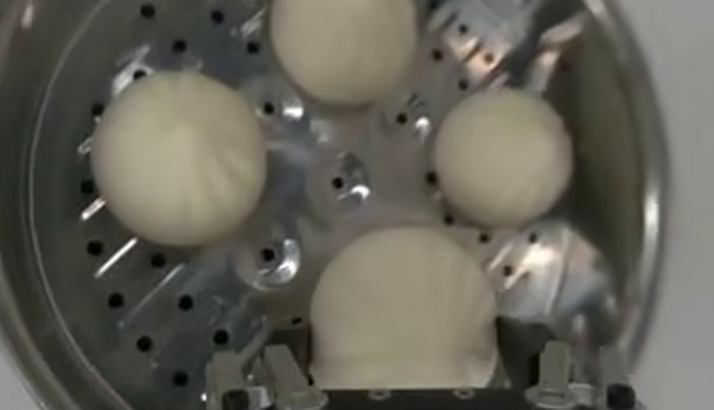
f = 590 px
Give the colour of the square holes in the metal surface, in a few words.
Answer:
The holes are round, and dark.
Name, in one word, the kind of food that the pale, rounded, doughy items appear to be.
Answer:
Buns
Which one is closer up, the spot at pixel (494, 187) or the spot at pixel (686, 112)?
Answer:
The spot at pixel (494, 187) sits closer.
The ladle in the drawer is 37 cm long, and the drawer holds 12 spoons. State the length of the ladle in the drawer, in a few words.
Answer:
37 cm
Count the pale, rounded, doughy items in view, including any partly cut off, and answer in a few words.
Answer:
Four
